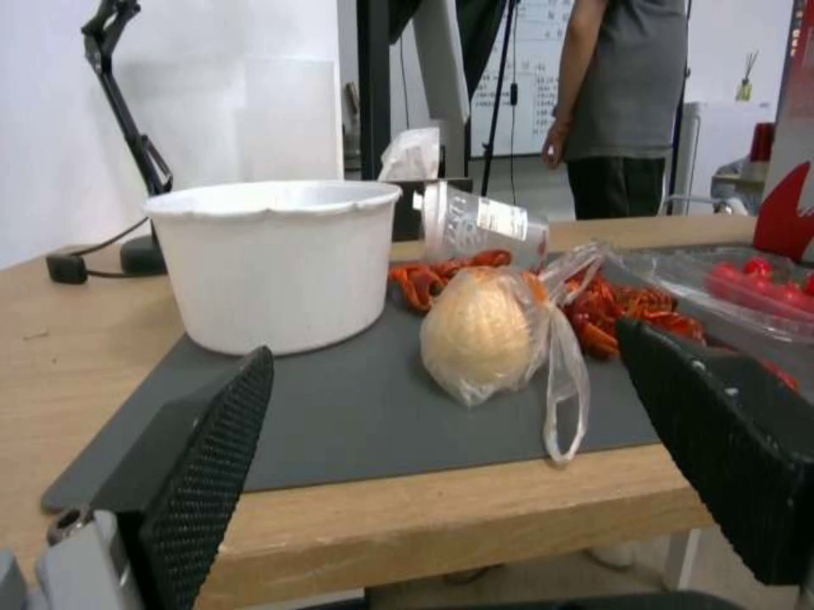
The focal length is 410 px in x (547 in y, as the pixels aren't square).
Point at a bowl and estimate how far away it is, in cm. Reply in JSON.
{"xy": [271, 263], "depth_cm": 32.5}
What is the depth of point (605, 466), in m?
0.241
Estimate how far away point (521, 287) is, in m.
0.309
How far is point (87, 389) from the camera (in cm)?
32.3
